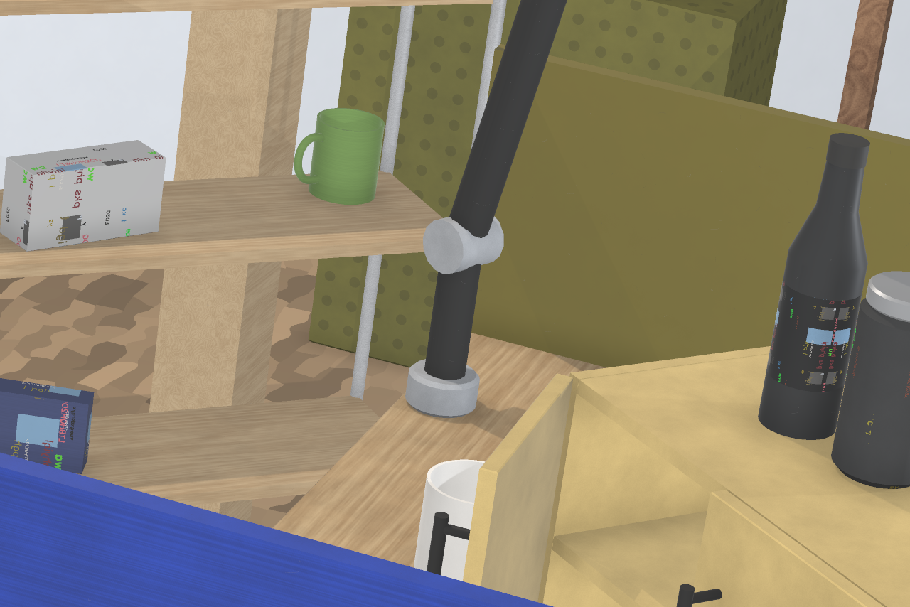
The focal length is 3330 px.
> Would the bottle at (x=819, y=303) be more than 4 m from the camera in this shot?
No.
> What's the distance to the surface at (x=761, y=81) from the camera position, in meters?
5.11 m.
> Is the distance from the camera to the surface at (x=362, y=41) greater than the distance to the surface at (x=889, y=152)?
Yes.
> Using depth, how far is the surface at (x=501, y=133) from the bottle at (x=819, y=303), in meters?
0.63 m.
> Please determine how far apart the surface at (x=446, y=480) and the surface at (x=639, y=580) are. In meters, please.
0.30 m.
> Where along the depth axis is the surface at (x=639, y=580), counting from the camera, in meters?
2.57 m.
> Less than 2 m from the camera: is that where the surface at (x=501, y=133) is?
No.
